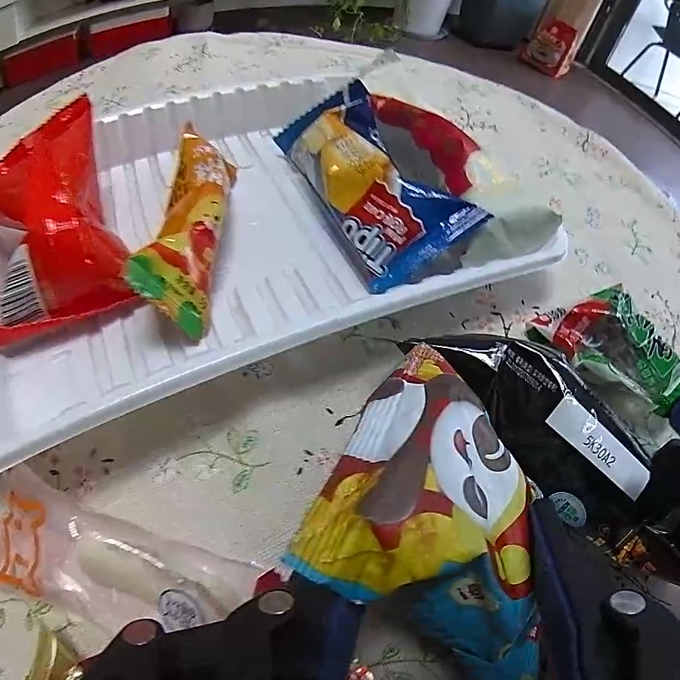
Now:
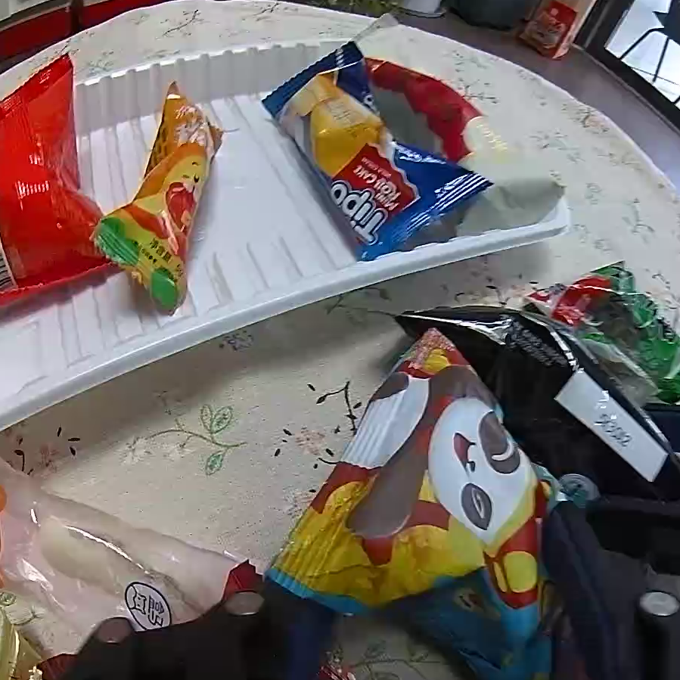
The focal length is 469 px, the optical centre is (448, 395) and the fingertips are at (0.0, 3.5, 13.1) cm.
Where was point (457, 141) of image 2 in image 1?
[459, 175]
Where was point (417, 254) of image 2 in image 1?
[425, 286]
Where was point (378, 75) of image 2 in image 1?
[383, 111]
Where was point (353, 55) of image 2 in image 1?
[359, 92]
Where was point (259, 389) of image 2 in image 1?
[282, 414]
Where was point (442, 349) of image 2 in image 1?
[433, 359]
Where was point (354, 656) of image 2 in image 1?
[371, 657]
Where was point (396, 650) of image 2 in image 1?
[411, 650]
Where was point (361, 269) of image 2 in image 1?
[373, 301]
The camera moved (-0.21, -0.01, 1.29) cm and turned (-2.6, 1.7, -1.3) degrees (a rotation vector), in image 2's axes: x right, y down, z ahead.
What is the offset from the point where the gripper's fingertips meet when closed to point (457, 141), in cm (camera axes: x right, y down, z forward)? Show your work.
Same point in image 1: (459, 175)
Lens distortion: too large to triangulate
Depth by eye ≈ 17.8 cm
Right of the camera ≈ 0.4 cm
Down from the camera ≈ -10.8 cm
Offset = (right, down, depth) - fingertips = (0.4, -10.8, 17.8) - (0.0, 3.5, 13.1) = (0.4, -14.3, 4.7) cm
Between the fingers? no
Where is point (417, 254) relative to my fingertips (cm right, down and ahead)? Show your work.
Same point in image 1: (425, 286)
Lens distortion: small
Without the rotation = (425, 286) rotated by (2.6, -1.7, 1.3) degrees = (413, 262)
Parallax in y = 262 - 254 = 8 px, too small to triangulate
Depth by eye ≈ 15.2 cm
Right of the camera = (x - centre x) × depth / focal length = (417 - 448) × 15.2 / 469 = -1.0 cm
Down from the camera = (y - centre y) × depth / focal length = (254 - 395) × 15.2 / 469 = -4.6 cm
Offset = (right, down, depth) - fingertips = (-1.0, -4.6, 15.2) - (0.0, 3.5, 13.1) = (-1.0, -8.1, 2.1) cm
Between the fingers? no
